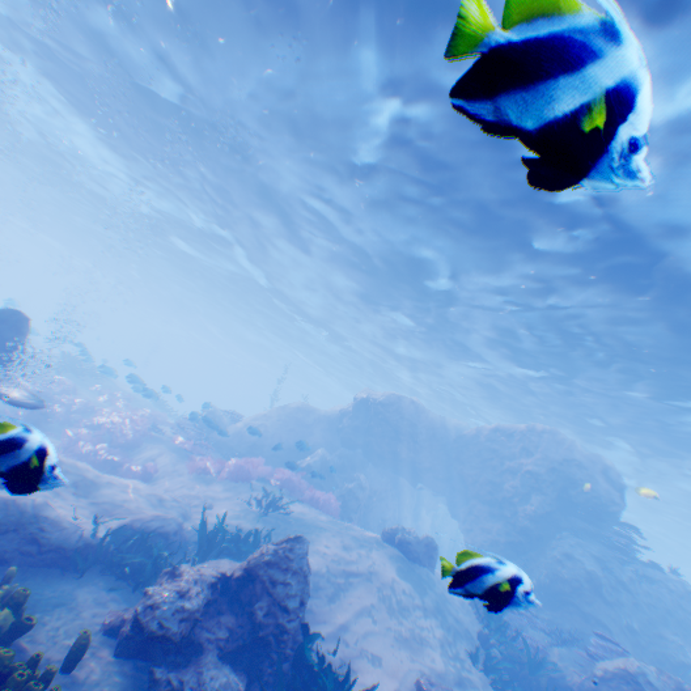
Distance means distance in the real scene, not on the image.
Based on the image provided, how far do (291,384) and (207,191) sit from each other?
45.9 meters

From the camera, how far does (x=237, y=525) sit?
39.5 ft

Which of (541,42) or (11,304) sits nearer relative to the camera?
(541,42)

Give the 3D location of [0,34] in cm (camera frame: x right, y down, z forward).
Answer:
(-1332, -1200, 1805)

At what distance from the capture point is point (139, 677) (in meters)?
5.51

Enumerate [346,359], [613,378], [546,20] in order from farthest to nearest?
[346,359] > [613,378] > [546,20]

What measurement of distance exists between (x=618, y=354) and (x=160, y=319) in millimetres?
65299

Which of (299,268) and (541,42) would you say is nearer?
(541,42)

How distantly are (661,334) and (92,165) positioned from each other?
2940cm

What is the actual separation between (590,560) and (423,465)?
28.2 feet

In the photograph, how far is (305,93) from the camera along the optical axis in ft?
42.1

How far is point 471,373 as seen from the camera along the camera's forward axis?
85.2 ft

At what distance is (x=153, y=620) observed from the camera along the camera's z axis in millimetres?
5201

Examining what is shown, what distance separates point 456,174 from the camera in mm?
12603

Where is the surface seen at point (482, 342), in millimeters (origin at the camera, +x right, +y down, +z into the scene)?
(7172, -110, 21410)

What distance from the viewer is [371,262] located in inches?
775

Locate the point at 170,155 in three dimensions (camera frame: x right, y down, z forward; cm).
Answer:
(-774, -844, 1993)

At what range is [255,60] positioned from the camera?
500 inches

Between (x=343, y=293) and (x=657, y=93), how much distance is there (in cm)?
1751

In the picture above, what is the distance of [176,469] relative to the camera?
1633 centimetres

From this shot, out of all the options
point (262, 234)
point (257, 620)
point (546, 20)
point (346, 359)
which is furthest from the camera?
point (346, 359)

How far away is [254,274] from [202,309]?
65.9ft

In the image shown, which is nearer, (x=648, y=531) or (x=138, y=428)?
(x=138, y=428)
